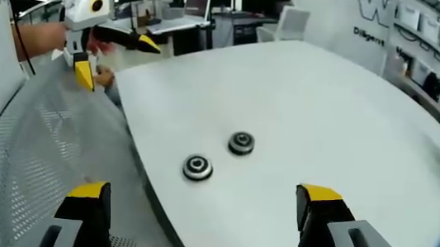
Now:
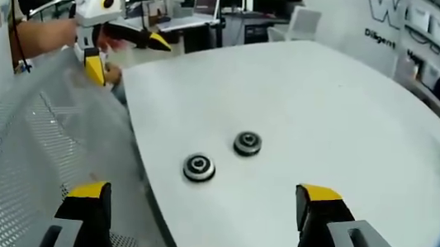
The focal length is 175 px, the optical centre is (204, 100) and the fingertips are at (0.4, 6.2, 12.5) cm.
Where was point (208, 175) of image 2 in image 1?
[206, 174]
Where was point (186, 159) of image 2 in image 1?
[185, 159]
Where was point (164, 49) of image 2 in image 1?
[154, 51]
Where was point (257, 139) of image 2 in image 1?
[251, 138]
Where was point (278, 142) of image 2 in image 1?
[271, 141]
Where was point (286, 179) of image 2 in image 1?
[279, 177]
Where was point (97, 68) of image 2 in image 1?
[86, 73]
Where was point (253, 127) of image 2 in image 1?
[247, 128]
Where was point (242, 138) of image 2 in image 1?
[236, 138]
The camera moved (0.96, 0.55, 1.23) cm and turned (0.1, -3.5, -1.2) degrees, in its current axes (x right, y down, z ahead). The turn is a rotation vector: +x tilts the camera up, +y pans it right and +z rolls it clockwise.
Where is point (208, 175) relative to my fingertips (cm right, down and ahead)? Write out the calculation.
Same point in image 1: (206, 174)
Lens distortion: small
With the camera's turn undone = (206, 174) rotated by (-0.1, 3.5, 1.2) degrees = (215, 175)
Shift in x = 215 − 208 = 7 px, too small to triangulate
Depth by eye ≈ 20.9 cm
Right of the camera ≈ 0.4 cm
Down from the camera ≈ 9.6 cm
From the fingertips = (right, down, depth) − fingertips = (0.4, 9.6, 20.9) − (0.4, 6.2, 12.5) = (0.0, 3.4, 8.4) cm
Between the fingers? no
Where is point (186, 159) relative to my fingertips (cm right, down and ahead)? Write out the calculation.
Same point in image 1: (185, 159)
Lens distortion: small
With the camera's turn undone = (185, 159) rotated by (-0.1, 3.5, 1.2) degrees = (195, 159)
Shift in x = 195 − 186 = 9 px, too small to triangulate
Depth by eye ≈ 23.1 cm
Right of the camera ≈ -2.6 cm
Down from the camera ≈ 8.1 cm
From the fingertips = (right, down, depth) − fingertips = (-2.6, 8.1, 23.1) − (0.4, 6.2, 12.5) = (-3.0, 1.9, 10.6) cm
Between the fingers? no
